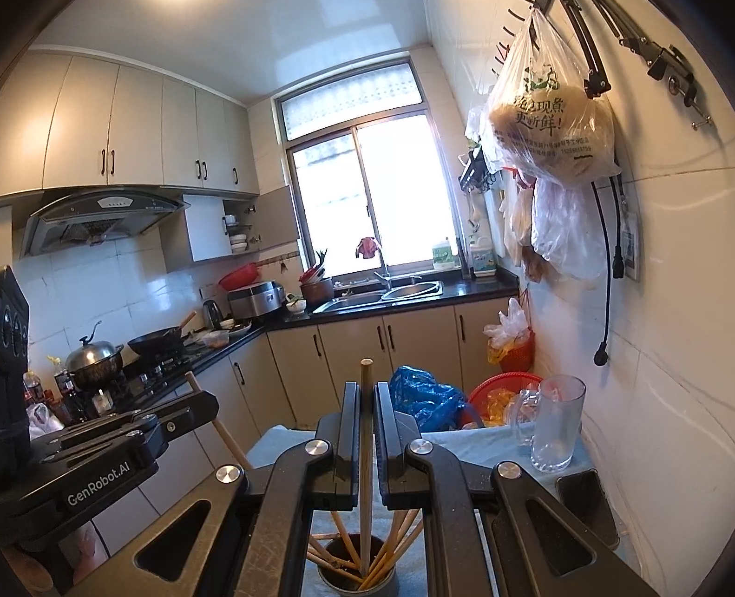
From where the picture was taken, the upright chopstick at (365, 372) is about 11.6 cm away.
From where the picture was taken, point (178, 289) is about 159.9 cm away.
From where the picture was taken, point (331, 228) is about 212.6 cm away.
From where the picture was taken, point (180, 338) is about 124.2 cm away.
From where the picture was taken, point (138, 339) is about 111.3 cm away.
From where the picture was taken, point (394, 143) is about 186.7 cm away.
